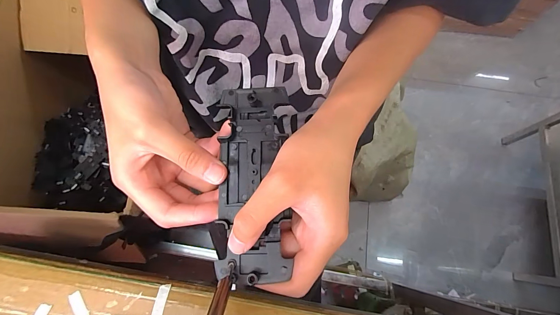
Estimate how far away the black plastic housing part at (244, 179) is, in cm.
18.8
